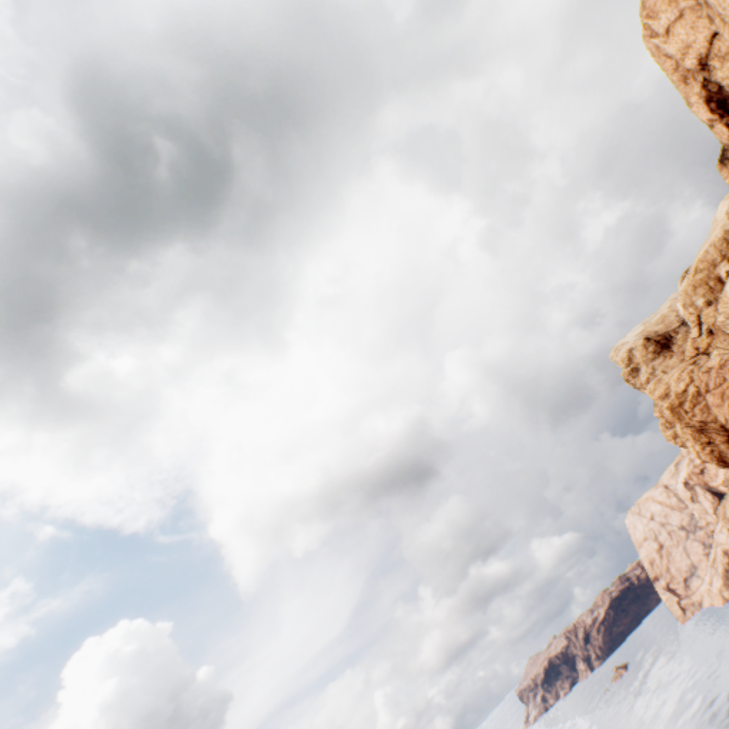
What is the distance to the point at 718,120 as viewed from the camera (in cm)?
1717

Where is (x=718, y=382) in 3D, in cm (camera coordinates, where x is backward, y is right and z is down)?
(-5500, 4175, 182)

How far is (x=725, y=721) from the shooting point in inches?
2926

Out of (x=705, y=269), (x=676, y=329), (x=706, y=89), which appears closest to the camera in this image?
(x=706, y=89)

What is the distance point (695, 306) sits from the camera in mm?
62655

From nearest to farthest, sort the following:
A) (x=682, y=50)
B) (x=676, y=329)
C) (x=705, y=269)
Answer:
1. (x=682, y=50)
2. (x=705, y=269)
3. (x=676, y=329)

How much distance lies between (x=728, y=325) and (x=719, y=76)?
50700 millimetres

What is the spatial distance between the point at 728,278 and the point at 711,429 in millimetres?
18815

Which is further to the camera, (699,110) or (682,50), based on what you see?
(699,110)

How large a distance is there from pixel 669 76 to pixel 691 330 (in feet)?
187

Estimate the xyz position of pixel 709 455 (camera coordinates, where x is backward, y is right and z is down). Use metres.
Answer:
(-59.75, 44.02, 11.18)

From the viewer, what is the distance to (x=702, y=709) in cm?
8376

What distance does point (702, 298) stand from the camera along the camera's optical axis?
61.4 m

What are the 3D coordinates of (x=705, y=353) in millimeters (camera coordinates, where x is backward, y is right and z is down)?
(-59746, 43862, -1665)

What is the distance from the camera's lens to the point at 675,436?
64.9m

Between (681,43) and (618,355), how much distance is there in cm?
6776

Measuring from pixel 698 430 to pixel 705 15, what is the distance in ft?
192

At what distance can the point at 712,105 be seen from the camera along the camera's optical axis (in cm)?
1695

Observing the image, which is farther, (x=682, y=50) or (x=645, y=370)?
(x=645, y=370)

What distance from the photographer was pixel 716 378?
55.1 meters

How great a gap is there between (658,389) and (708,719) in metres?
58.5

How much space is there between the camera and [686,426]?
195ft

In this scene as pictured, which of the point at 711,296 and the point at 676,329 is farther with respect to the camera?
the point at 676,329
